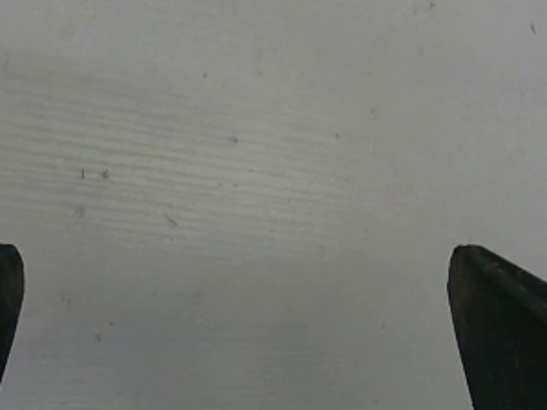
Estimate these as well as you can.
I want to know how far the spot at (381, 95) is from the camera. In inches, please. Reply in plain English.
The spot at (381, 95) is at a depth of 12.3 in.
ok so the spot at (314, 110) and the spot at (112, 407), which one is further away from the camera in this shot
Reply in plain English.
Comparing how far the spot at (314, 110) and the spot at (112, 407) are from the camera, the farther is the spot at (314, 110).
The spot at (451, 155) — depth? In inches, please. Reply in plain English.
The distance from the camera to the spot at (451, 155) is 12.8 in.
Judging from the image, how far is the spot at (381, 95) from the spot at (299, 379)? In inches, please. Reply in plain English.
The actual distance between the spot at (381, 95) and the spot at (299, 379) is close to 5.0 in.
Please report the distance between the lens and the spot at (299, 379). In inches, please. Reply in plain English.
The camera is separated from the spot at (299, 379) by 11.4 in.
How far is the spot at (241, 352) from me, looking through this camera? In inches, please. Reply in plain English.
From where the picture was taken, the spot at (241, 352) is about 11.0 in away.
